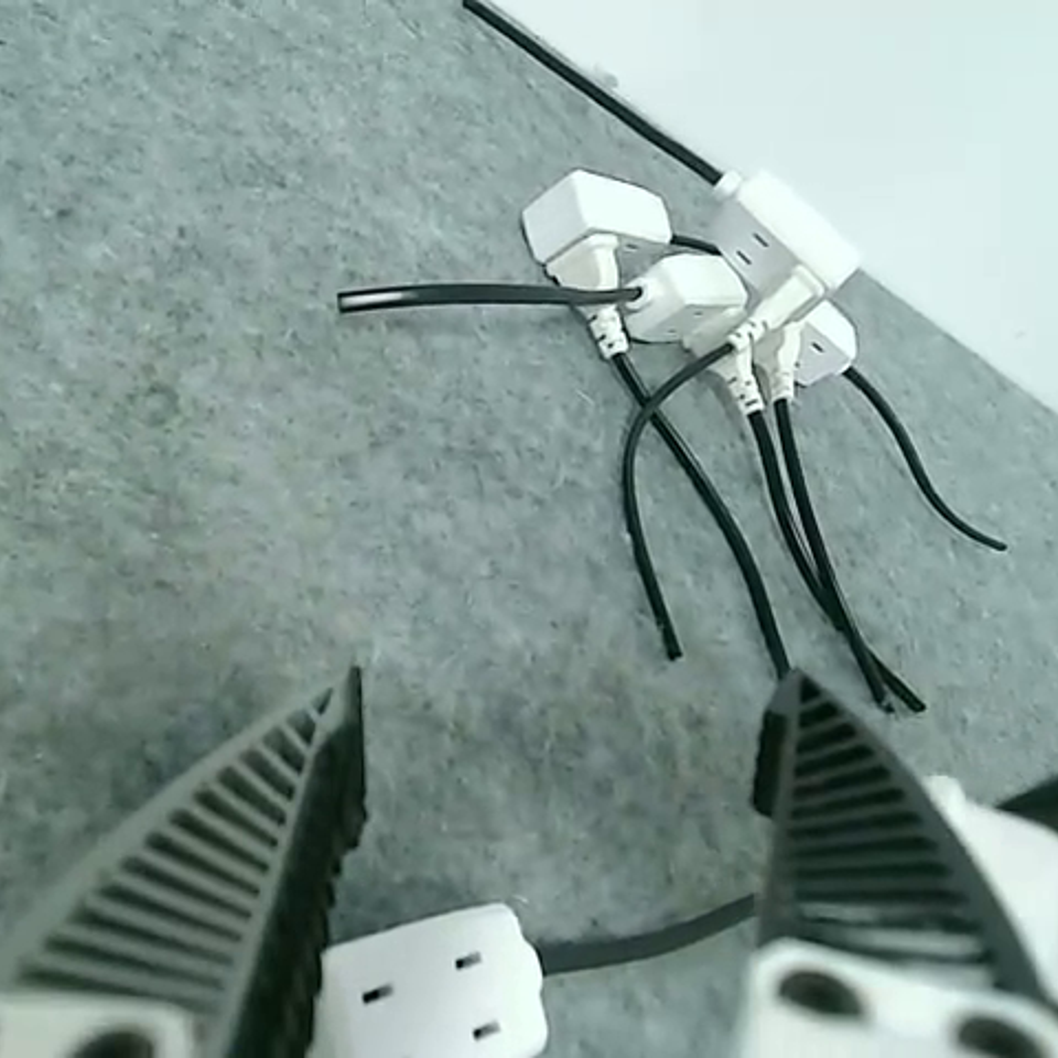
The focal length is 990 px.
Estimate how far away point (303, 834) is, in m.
0.10
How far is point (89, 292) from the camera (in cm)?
22.6
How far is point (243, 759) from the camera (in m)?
0.11
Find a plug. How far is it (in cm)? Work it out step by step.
Pixel: (695, 296)
Endpoints: (682, 337), (690, 254)
Span in the image = sqrt((690 - 682)**2 + (337 - 254)**2) = 83 px
Physical span ~ 3.1 cm
Distance from the camera = focal length * physical span / span in the image = 990 * 3.1 / 83 = 37.0 cm
